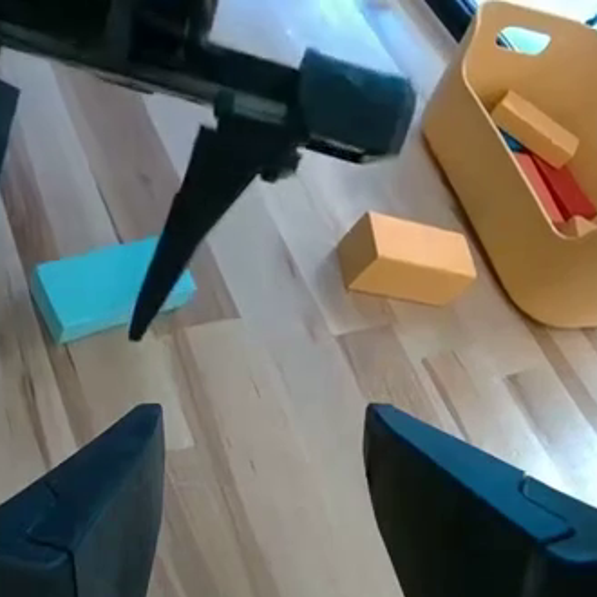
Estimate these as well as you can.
### Nudging the teal block at (111, 293) so it sits further from the image's vertical centre line means moving it which way, right or left? Return JSON.
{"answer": "left"}

### With the camera held level facing north, which way from centre lies the orange block at (407, 255), west or east? Return JSON.
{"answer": "east"}

### Someone named the side of the teal block at (111, 293) that the orange block at (407, 255) is on and got it right. Which side did they name, right or left? Return JSON.
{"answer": "right"}

